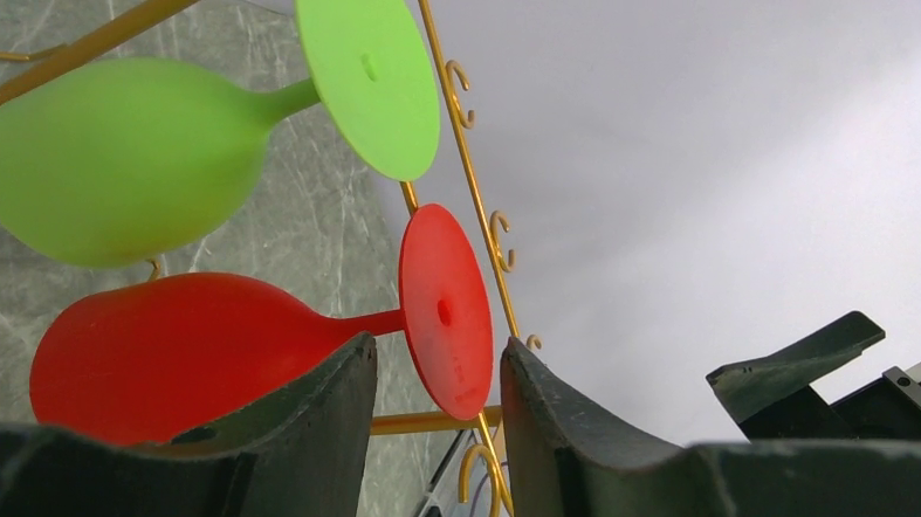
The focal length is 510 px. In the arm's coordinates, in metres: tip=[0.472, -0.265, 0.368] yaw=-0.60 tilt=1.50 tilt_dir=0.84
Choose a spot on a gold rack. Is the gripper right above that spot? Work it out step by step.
Gold rack: pixel (64, 57)
Spot straight below the gripper: (200, 391)
Error right in the picture ≈ -0.068 m
Error up in the picture ≈ 0.175 m
Picture right, in the arm's axes = (cos(yaw), sin(yaw)) = (cos(-0.60), sin(-0.60)) = (0.825, -0.565)
Picture up, in the arm's axes = (-sin(yaw), cos(yaw)) = (0.565, 0.825)
Move = error right * picture right + error up * picture up = -0.068 * (0.825, -0.565) + 0.175 * (0.565, 0.825) = (0.043, 0.183) m
Goal = tip + move = (0.472, -0.265) + (0.043, 0.183) = (0.515, -0.082) m
Length of the move = sqrt(0.043^2 + 0.183^2) = 0.188 m
Lined up (within 0.02 m)? 0.188 >= 0.02, so no
